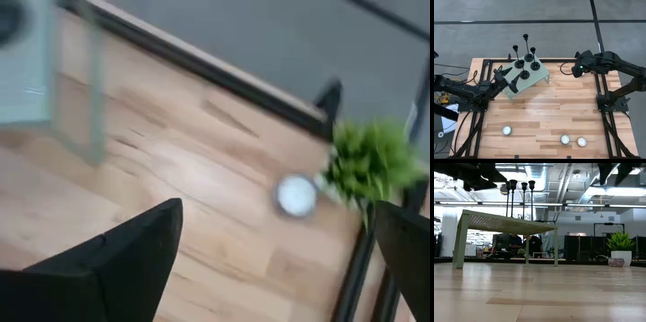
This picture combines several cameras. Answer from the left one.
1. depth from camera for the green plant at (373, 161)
Maybe 303 millimetres.
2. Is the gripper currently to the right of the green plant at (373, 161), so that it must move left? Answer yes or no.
no
